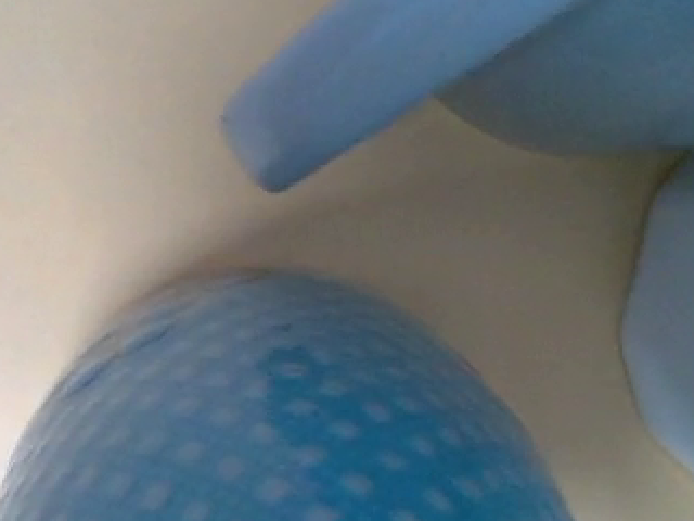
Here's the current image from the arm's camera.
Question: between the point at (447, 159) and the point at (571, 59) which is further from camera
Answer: point at (447, 159)

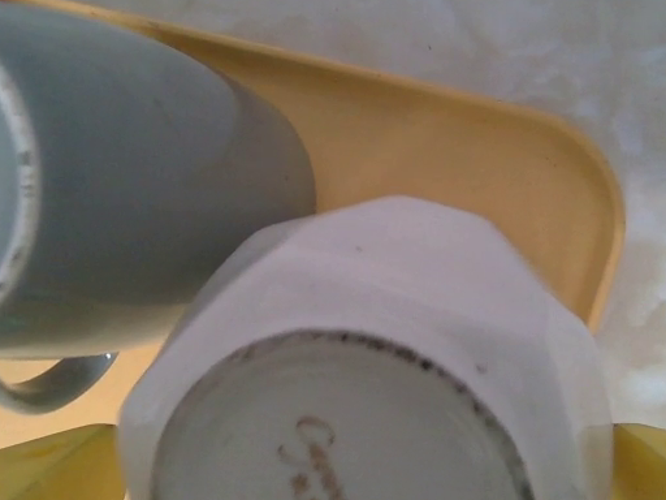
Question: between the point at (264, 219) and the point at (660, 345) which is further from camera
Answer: point at (660, 345)

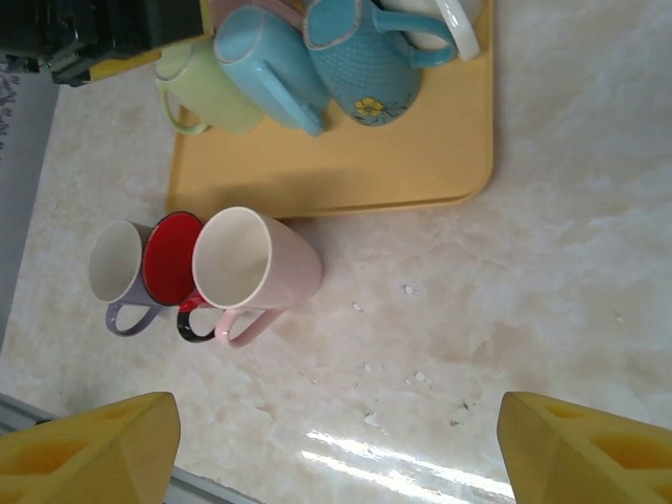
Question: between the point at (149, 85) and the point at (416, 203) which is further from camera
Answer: point at (149, 85)

